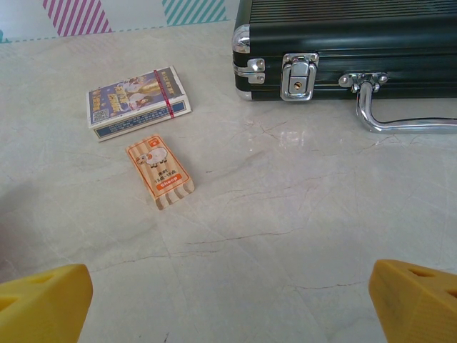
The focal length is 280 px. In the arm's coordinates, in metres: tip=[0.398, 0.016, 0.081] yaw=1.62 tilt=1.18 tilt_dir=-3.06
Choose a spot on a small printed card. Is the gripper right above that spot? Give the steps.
Small printed card: pixel (167, 181)
Where the gripper would land: (241, 327)
Offset right in the picture ≈ -0.047 m
Offset up in the picture ≈ 0.087 m
Picture right, in the arm's axes = (cos(yaw), sin(yaw)) = (cos(1.62), sin(1.62)) = (-0.049, 0.999)
Picture up, in the arm's axes = (-sin(yaw), cos(yaw)) = (-0.999, -0.049)
Move = offset right × picture right + offset up × picture up = -0.047 × (-0.049, 0.999) + 0.087 × (-0.999, -0.049) = (-0.085, -0.051) m
Target = tip + move = (0.398, 0.016) + (-0.085, -0.051) = (0.313, -0.035) m
Distance to move = √((-0.085)² + (-0.051)²) = 0.099 m
Lined up (within 0.02 m)? 0.099 ≥ 0.02, so no
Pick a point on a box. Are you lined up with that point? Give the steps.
Box: pixel (132, 103)
Where the gripper would land: (241, 327)
Offset right in the picture ≈ -0.089 m
Offset up in the picture ≈ 0.175 m
Picture right, in the arm's axes = (cos(yaw), sin(yaw)) = (cos(1.62), sin(1.62)) = (-0.049, 0.999)
Picture up, in the arm's axes = (-sin(yaw), cos(yaw)) = (-0.999, -0.049)
Move = offset right × picture right + offset up × picture up = -0.089 × (-0.049, 0.999) + 0.175 × (-0.999, -0.049) = (-0.170, -0.097) m
Target = tip + move = (0.398, 0.016) + (-0.170, -0.097) = (0.228, -0.081) m
Distance to move = √((-0.170)² + (-0.097)²) = 0.196 m
Lined up (within 0.02 m)? 0.196 ≥ 0.02, so no
